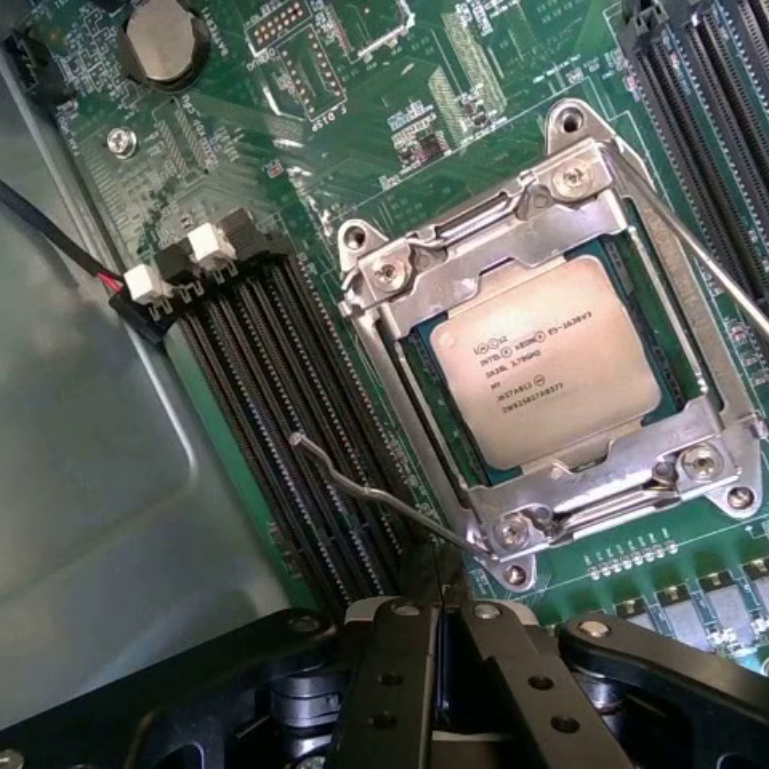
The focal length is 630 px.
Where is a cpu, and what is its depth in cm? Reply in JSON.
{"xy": [553, 361], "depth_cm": 14.3}
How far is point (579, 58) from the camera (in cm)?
13.8
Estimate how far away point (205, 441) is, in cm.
17.5
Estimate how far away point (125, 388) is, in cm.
15.9
